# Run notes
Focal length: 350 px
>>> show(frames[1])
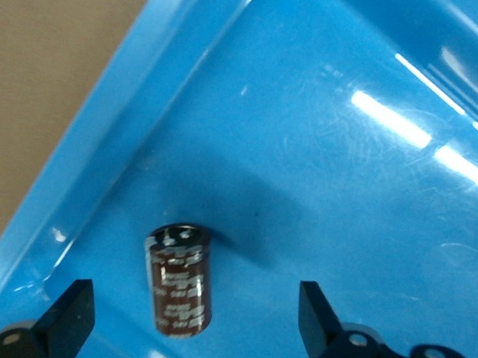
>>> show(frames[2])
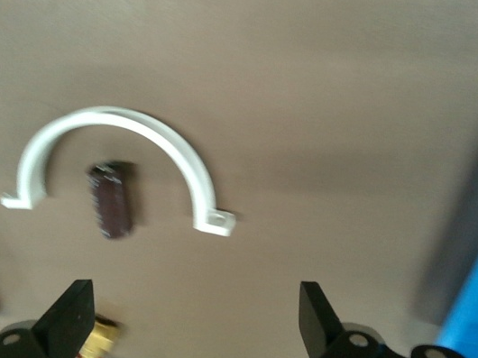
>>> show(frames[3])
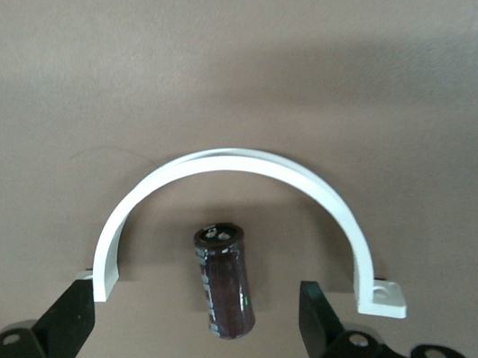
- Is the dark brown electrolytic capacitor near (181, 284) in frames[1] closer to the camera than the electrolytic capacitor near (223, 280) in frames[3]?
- yes
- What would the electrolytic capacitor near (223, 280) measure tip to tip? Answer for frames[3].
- around 67 mm
